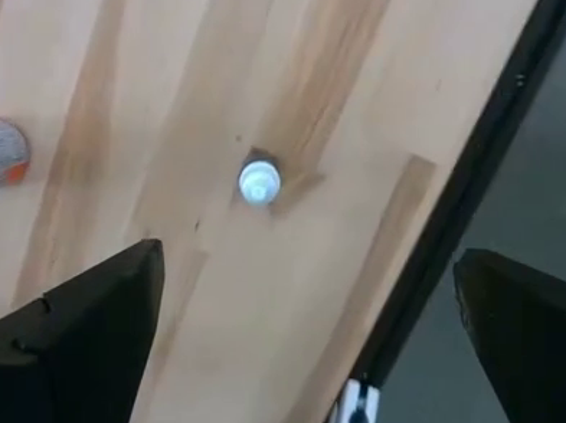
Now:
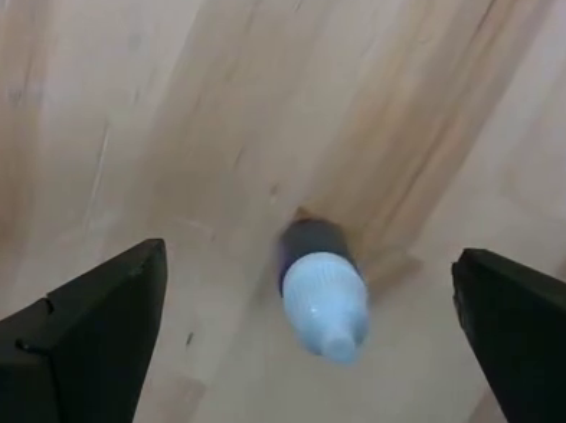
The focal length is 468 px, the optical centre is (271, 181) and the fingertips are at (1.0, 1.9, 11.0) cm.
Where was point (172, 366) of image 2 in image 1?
[186, 243]
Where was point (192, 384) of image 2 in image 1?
[199, 253]
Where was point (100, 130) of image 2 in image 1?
[143, 113]
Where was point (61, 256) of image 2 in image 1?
[123, 183]
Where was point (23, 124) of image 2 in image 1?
[103, 109]
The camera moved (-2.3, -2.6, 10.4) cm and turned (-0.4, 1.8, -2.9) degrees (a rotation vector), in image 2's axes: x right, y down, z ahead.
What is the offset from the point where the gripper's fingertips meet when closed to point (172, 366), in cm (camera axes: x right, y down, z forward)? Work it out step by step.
In image 1: (186, 243)
Lens distortion: small
Corrected for the turn = (186, 243) rotated by (0.4, -1.8, 2.9) degrees = (168, 235)
Disparity in y = 235 - 366 = -131 px
Pixels from centre = 235 - 181 = 54 px
Depth = (focal length × move down - pixels from centre × move ahead) / disparity = (468 × (-2.6) - 54 × 10.4) / (-131) = (-1216.8 - 561.6) / (-131) = -1778.4 / (-131) = 13.6 cm
Right of the camera = (x - centre x) × depth / focal length = (172 - 271) × 13.6 / 468 = -2.9 cm
Down from the camera = (y - centre y) × depth / focal length = (366 - 181) × 13.6 / 468 = 5.4 cm
Offset = (right, down, depth) - fingertips = (-2.9, 5.4, 13.6) - (1.0, 1.9, 11.0) = (-3.9, 3.5, 2.6) cm
Would the fingertips close on that exact spot? no
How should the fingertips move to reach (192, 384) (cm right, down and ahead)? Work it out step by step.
In image 1: (199, 253)
Lens distortion: small
Corrected for the turn = (199, 253) rotated by (0.4, -1.8, 2.9) degrees = (180, 246)
Disparity in y = 246 - 384 = -138 px
Pixels from centre = 246 - 181 = 65 px
Depth = (focal length × move down - pixels from centre × move ahead) / disparity = (468 × (-2.6) - 65 × 10.4) / (-138) = (-1216.8 - 676) / (-138) = -1892.8 / (-138) = 13.7 cm
Right of the camera = (x - centre x) × depth / focal length = (192 - 271) × 13.7 / 468 = -2.3 cm
Down from the camera = (y - centre y) × depth / focal length = (384 - 181) × 13.7 / 468 = 5.9 cm
Offset = (right, down, depth) - fingertips = (-2.3, 5.9, 13.7) - (1.0, 1.9, 11.0) = (-3.3, 4.0, 2.7) cm
Would the fingertips close on that exact spot? no
